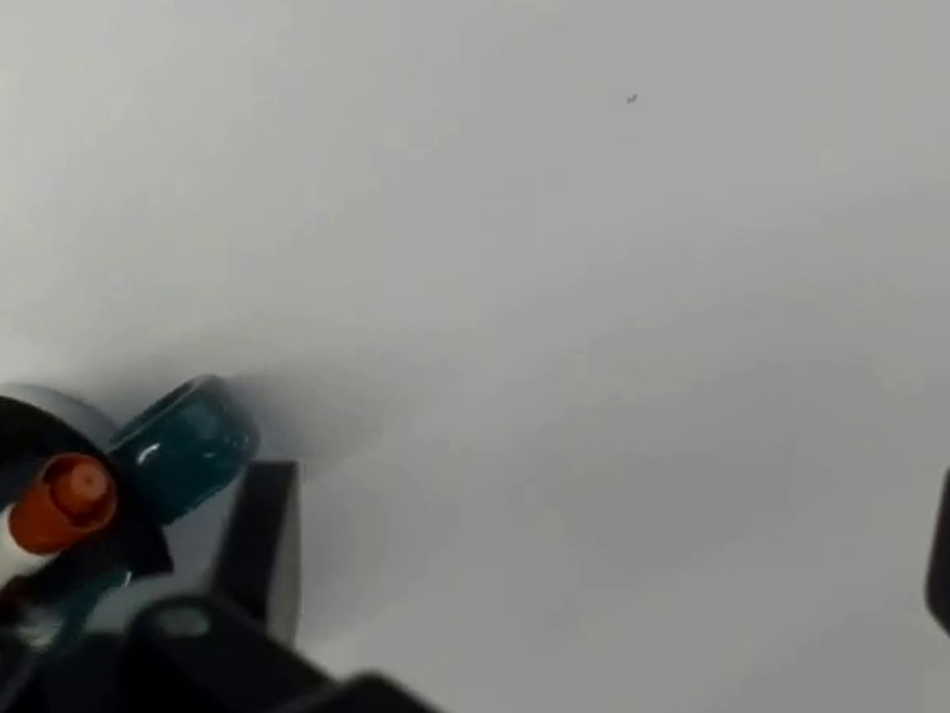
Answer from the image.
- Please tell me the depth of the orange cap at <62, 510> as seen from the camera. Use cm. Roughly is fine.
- 26 centimeters
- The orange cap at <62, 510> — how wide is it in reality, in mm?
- 17 millimeters
